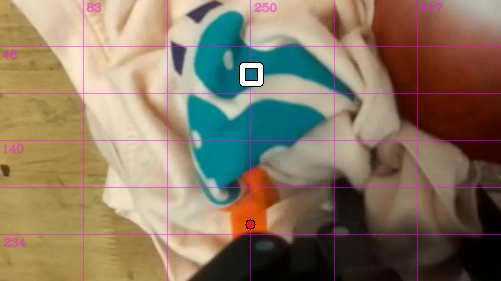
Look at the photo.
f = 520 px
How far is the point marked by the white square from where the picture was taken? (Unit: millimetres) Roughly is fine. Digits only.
143

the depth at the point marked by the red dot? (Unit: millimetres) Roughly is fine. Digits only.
155

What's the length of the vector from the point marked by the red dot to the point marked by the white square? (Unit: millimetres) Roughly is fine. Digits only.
45

